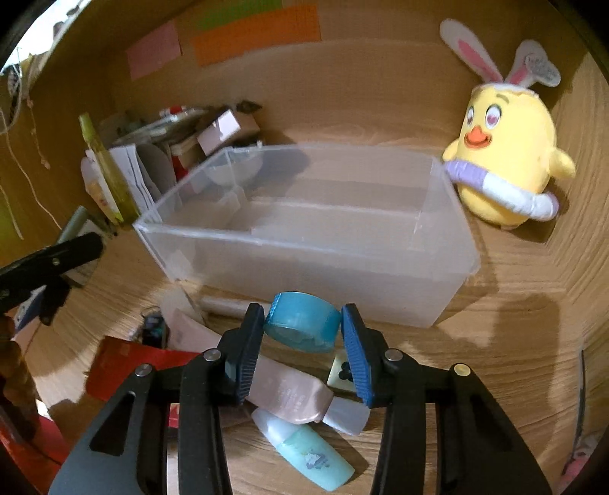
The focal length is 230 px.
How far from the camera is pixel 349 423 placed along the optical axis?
0.335ft

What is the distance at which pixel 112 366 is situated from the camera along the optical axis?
11.7 centimetres

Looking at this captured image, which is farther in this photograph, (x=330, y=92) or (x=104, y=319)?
(x=330, y=92)

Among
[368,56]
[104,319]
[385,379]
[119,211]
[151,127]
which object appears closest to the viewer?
[385,379]

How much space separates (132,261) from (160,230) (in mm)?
159

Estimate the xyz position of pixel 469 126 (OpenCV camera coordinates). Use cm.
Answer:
(19.8, -14.8, 19.3)

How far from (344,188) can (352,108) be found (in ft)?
0.466

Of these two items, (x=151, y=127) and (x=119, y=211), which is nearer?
(x=151, y=127)

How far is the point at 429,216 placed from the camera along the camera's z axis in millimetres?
216

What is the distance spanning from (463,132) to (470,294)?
195 mm

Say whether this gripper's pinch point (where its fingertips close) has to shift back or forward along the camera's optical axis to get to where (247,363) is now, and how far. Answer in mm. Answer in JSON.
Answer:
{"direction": "back", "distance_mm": 49}

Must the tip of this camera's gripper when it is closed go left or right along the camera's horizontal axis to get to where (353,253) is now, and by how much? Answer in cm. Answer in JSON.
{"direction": "right", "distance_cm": 2.7}

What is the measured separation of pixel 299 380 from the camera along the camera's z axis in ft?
0.406

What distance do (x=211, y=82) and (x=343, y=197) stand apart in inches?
11.78

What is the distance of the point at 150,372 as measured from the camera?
6.4 centimetres

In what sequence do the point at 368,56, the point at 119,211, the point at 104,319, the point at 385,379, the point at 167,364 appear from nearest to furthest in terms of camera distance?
the point at 385,379, the point at 167,364, the point at 104,319, the point at 368,56, the point at 119,211

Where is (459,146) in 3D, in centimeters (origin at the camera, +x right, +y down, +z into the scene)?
(20.0, -13.3, 22.2)

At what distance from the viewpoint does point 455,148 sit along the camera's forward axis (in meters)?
0.265

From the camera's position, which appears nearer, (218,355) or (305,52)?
(218,355)

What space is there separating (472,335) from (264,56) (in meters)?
0.424

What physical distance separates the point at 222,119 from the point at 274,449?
36.9 cm

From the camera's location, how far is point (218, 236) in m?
0.146

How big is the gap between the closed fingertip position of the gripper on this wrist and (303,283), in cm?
3.3

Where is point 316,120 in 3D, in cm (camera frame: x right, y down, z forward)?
(2.6, -20.4, 32.1)

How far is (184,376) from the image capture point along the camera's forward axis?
0.209 ft

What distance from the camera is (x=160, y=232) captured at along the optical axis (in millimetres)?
162

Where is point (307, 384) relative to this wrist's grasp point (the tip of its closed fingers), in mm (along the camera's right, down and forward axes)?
(3, 40, -8)
